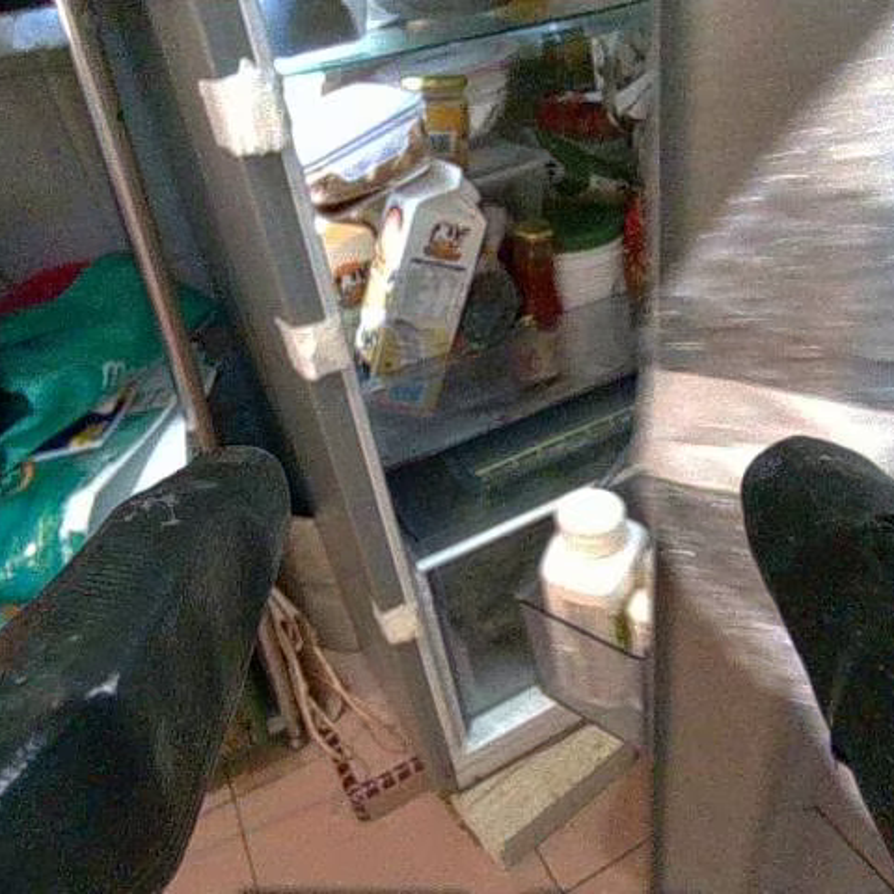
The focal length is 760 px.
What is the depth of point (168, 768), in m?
0.066
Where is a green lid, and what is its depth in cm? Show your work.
Location: (583, 228)
Opposite edges: (554, 229), (623, 229)
Apparent size = 623 - 554 = 69 px
Real size ~ 6.9 cm
Depth = focal length * real size / apparent size = 760 * 6.9 / 69 = 76.0 cm
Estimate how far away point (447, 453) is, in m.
0.752
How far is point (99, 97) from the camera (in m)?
0.508
